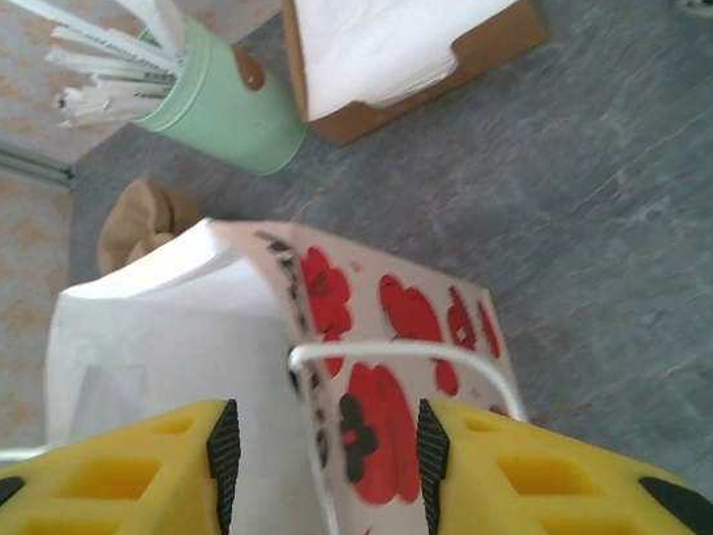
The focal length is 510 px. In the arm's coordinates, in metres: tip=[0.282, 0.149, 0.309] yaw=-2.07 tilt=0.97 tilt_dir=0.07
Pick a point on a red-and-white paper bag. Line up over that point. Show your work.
Red-and-white paper bag: pixel (386, 418)
Where the gripper would land: (623, 401)
Error right in the image ≈ -0.059 m
Error up in the image ≈ -0.004 m
Image right, in the arm's axes = (cos(yaw), sin(yaw)) = (cos(-2.07), sin(-2.07)) = (-0.479, -0.878)
Image up, in the arm's axes = (-sin(yaw), cos(yaw)) = (0.878, -0.479)
Move = error right × image right + error up × image up = -0.059 × (-0.479, -0.878) + (-0.004) × (0.878, -0.479) = (0.025, 0.054) m
Goal = tip + move = (0.282, 0.149) + (0.025, 0.054) = (0.307, 0.203) m
Distance to move = √(0.025² + 0.054²) = 0.060 m
Lined up to begin with (within 0.02 m)? 0.060 ≥ 0.02, so no
